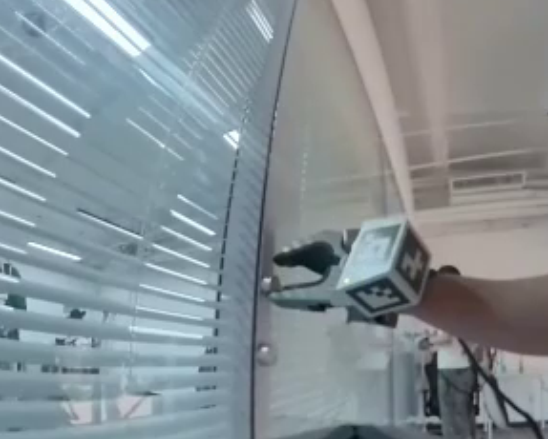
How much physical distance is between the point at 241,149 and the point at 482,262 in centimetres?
353.8

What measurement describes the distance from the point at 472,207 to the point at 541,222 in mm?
962

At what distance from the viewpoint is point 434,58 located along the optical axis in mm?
2088

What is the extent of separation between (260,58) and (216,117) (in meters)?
0.209

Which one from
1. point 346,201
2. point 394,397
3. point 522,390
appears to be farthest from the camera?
point 522,390

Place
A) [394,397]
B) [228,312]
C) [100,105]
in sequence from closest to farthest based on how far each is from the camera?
1. [100,105]
2. [228,312]
3. [394,397]

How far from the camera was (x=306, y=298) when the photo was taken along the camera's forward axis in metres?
0.329

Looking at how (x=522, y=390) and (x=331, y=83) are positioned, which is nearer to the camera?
(x=331, y=83)

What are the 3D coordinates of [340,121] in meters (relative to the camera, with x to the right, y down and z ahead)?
(0.206, -0.325, 0.931)

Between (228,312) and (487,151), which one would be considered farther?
(487,151)

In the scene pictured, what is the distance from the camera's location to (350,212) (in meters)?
0.869

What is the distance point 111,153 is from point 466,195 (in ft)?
12.323

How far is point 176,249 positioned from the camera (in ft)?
1.066

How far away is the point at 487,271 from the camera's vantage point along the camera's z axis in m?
2.795

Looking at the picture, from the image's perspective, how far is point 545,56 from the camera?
169.6cm

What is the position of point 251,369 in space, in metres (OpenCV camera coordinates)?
(-0.037, 0.196, 0.353)

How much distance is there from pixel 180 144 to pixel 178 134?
0.039ft

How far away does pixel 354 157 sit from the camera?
1.010 metres

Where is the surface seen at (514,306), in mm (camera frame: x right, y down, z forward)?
(263, 86, 238)

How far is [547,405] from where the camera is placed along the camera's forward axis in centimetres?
185.3

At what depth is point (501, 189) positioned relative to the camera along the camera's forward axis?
288.1 centimetres

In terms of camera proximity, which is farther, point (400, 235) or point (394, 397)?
point (394, 397)

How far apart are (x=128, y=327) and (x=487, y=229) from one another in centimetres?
390.4
